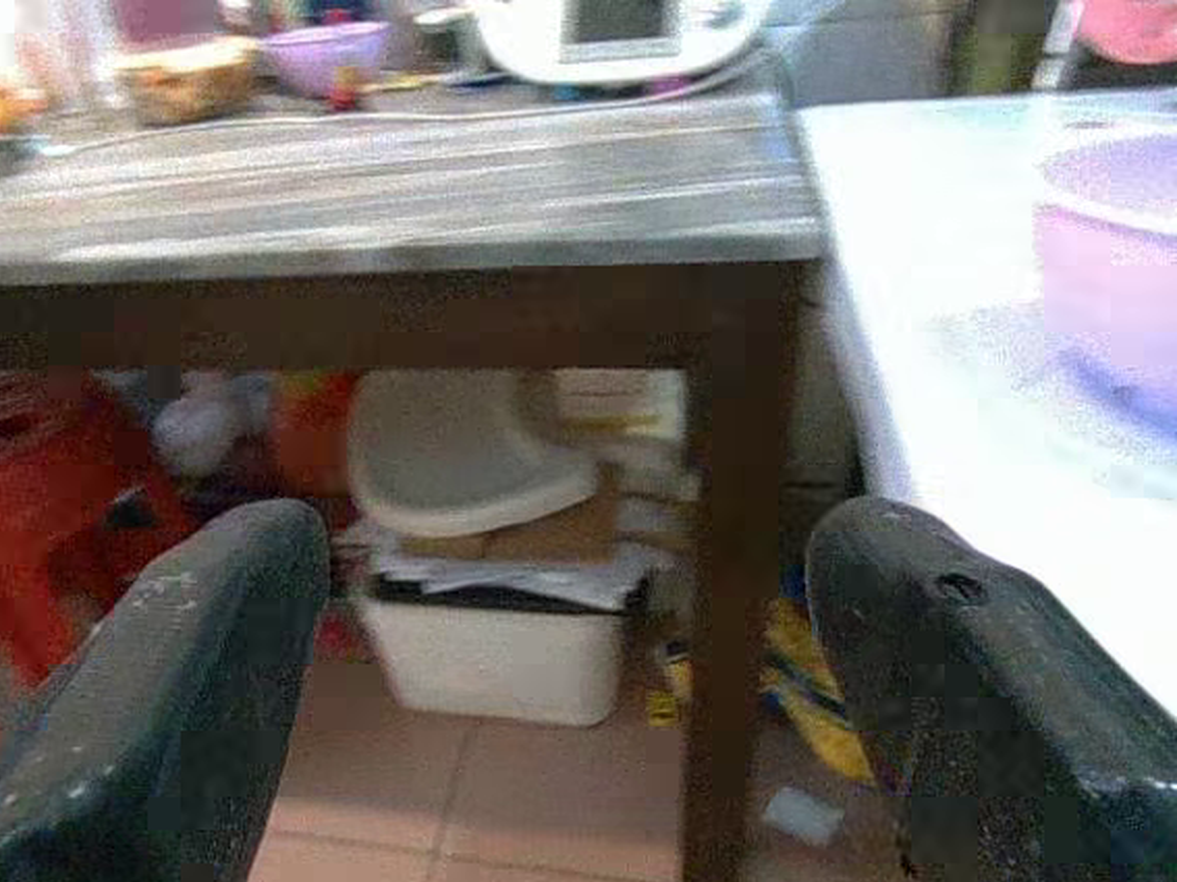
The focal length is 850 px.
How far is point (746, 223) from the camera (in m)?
0.438
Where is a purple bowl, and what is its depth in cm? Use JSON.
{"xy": [308, 57], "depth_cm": 88.8}
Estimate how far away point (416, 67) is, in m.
0.968
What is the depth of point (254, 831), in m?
0.078
